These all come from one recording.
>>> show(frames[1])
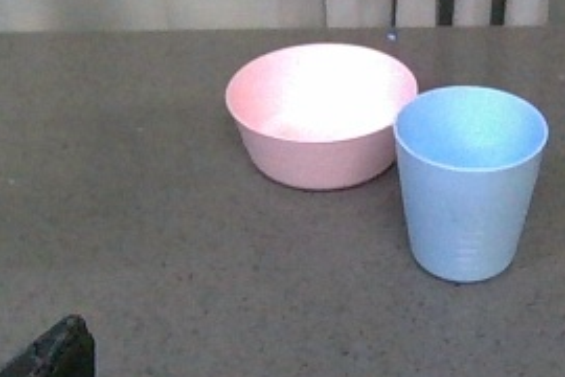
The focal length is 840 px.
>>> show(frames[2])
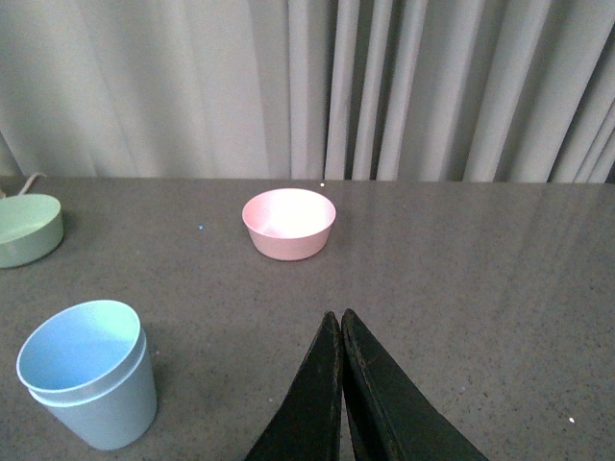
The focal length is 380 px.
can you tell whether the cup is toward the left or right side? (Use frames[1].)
right
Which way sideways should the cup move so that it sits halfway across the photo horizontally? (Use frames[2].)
right
